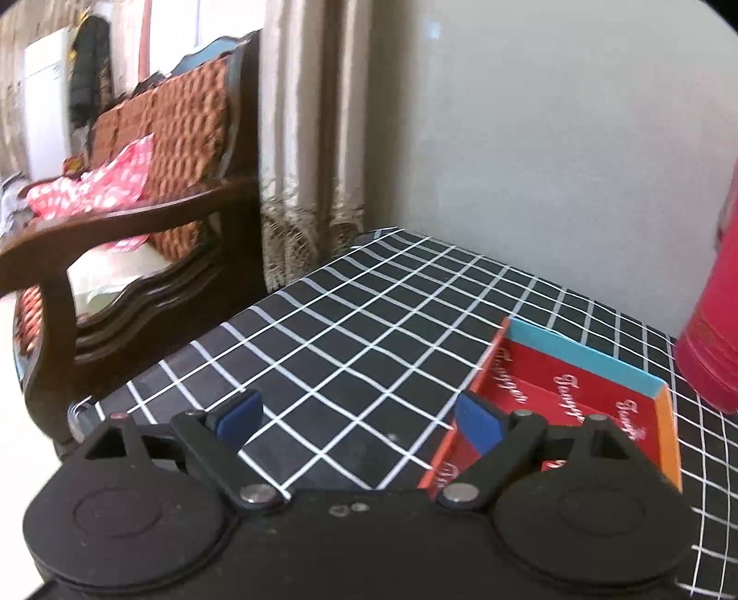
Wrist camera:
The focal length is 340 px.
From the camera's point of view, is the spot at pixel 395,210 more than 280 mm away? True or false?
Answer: True.
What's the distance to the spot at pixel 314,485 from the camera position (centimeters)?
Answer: 20.3 cm.
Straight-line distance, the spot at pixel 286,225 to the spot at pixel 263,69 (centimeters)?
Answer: 28.0 cm.
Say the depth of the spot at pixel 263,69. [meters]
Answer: 0.448 m.
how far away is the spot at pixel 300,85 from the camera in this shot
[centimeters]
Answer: 42.3 cm.
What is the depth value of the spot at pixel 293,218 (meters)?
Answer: 0.534 m.
